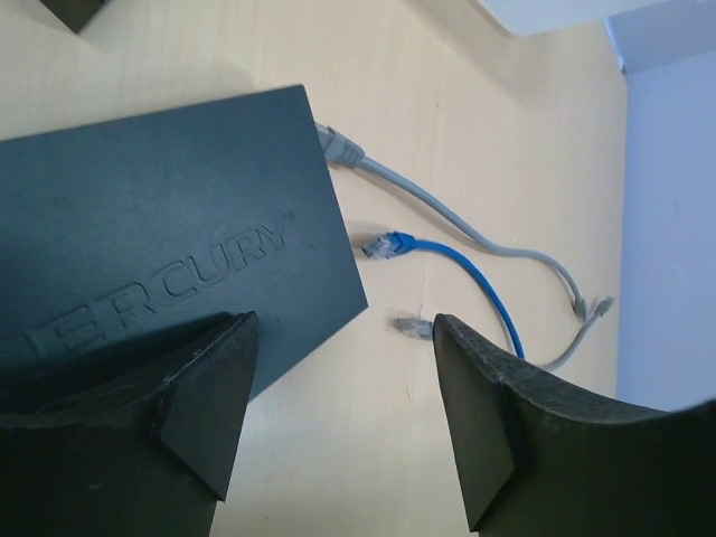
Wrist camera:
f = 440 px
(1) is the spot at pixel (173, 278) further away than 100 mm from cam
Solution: yes
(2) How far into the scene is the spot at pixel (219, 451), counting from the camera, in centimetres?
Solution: That's 11.3 cm.
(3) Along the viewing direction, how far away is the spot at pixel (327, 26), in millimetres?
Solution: I'd estimate 212 mm.
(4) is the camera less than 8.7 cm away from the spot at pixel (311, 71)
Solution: no
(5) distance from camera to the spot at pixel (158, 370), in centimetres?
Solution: Looks like 9.4 cm.
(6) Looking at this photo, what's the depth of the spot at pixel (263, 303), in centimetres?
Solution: It's roughly 15.7 cm from the lens.
